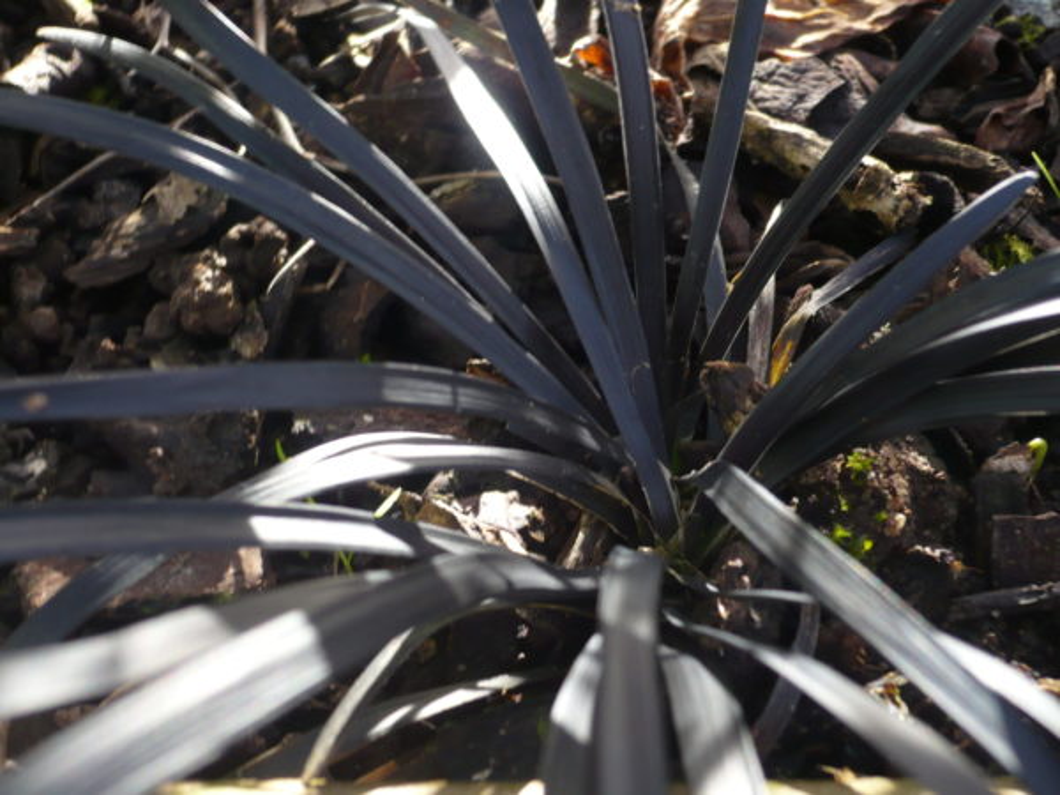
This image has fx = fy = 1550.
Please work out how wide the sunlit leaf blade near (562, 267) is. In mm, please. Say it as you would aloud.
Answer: six millimetres
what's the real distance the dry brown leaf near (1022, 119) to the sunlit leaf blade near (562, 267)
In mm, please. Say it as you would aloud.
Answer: one hundred sixty-one millimetres
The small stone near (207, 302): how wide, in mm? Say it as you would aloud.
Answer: seventeen millimetres
